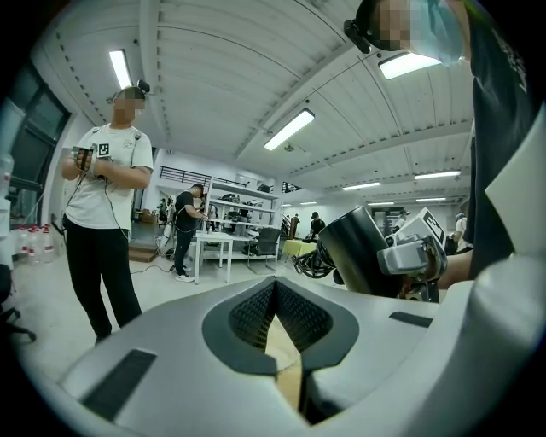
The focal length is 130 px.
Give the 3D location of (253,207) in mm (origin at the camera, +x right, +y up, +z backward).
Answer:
(-498, 207, -3281)

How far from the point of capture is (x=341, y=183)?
14.980 feet

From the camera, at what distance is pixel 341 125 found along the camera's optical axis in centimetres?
188.2

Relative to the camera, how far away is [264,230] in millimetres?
2737

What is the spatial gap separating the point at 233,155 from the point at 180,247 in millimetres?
2916

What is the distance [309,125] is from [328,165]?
138.9 cm

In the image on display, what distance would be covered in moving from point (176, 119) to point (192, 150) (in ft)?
3.710

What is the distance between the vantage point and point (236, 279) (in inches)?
88.59

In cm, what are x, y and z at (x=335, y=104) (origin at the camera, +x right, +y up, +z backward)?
(95.2, 170.0, -148.9)

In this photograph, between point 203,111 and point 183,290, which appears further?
point 203,111

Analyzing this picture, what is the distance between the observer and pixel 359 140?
84.40 inches

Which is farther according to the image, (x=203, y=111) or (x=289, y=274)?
(x=289, y=274)

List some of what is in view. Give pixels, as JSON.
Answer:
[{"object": "dryer", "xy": [363, 252]}]

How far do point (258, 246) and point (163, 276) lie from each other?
6.076 feet

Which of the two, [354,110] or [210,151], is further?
[210,151]

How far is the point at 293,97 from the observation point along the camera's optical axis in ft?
4.585

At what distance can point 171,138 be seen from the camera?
258.8 cm

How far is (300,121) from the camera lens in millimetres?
1639
